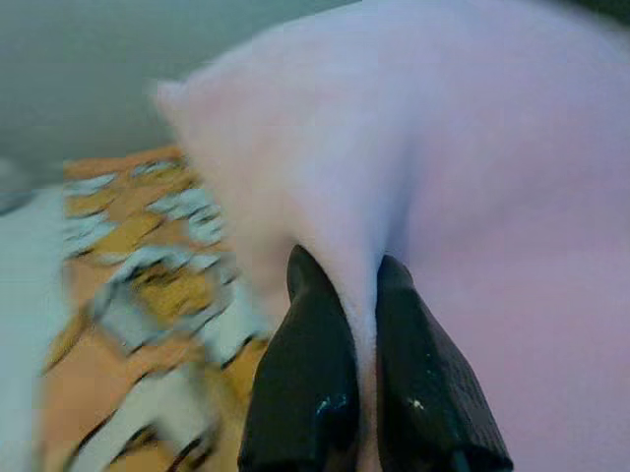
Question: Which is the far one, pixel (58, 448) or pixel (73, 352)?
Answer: pixel (73, 352)

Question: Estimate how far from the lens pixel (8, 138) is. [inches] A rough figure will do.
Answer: 35

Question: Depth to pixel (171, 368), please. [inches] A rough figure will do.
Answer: 16

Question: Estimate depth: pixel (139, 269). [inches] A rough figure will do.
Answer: 22

